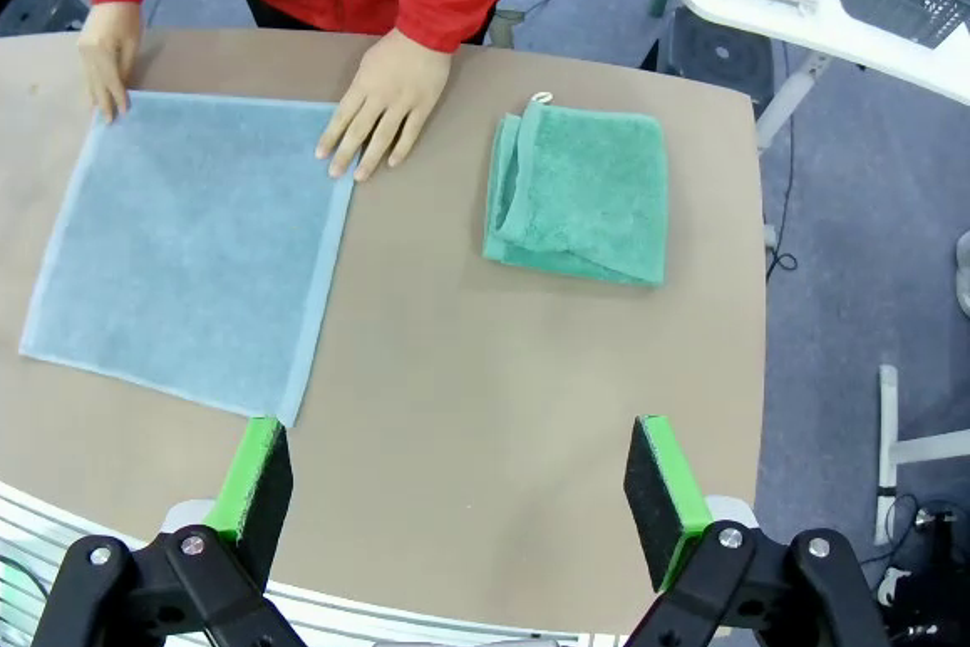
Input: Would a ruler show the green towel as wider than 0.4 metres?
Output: Nope
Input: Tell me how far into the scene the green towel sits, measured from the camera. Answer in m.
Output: 0.566 metres from the camera.
